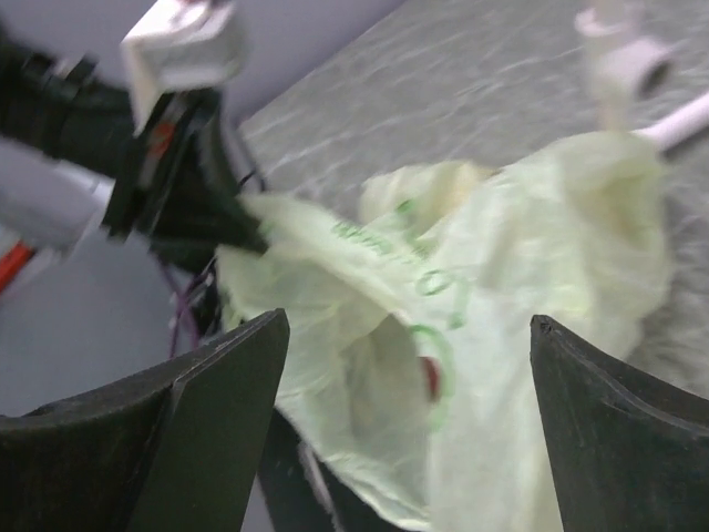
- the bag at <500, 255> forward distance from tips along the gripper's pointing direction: 79 mm.
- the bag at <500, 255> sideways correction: Right by 44 mm.
